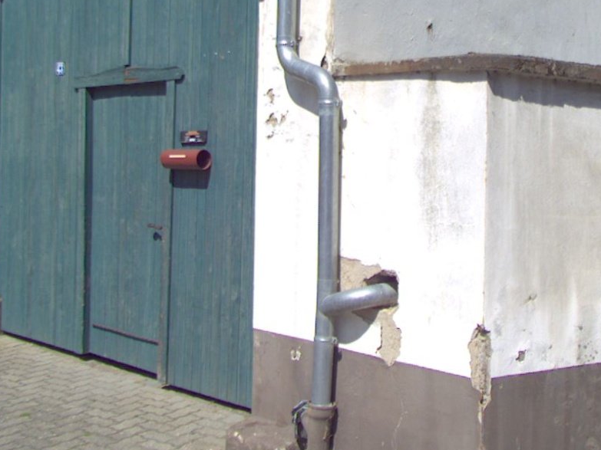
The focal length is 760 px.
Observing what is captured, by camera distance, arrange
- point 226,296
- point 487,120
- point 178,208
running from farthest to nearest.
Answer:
point 178,208 > point 226,296 > point 487,120

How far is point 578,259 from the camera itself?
3.50 meters

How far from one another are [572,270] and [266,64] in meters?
1.93

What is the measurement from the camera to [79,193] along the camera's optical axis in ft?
19.9

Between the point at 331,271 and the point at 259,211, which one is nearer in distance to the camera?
the point at 331,271

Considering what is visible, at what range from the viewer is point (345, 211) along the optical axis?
3.81 m

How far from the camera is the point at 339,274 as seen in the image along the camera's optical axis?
3.84 m

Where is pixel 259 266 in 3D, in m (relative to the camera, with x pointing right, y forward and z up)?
(-0.22, 4.28, -0.22)

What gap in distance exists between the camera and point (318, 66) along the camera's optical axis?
12.3 feet

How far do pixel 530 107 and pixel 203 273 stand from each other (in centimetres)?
250

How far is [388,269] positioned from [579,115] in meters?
1.16

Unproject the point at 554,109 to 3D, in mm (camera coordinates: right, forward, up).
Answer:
(1178, 3435, 515)

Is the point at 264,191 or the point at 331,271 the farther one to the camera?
the point at 264,191

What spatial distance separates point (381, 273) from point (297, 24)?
1346 millimetres

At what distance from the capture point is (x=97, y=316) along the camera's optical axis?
19.7 ft

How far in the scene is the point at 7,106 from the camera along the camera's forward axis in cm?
681

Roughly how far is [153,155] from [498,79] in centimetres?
290

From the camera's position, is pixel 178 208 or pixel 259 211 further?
pixel 178 208

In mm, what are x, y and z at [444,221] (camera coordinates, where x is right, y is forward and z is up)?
(652, 3394, 16)

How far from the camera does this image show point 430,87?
3.43 meters

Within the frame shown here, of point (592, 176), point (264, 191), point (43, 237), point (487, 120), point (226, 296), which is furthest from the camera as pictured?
point (43, 237)

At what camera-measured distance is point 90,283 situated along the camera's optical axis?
607 centimetres

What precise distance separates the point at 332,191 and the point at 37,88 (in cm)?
370
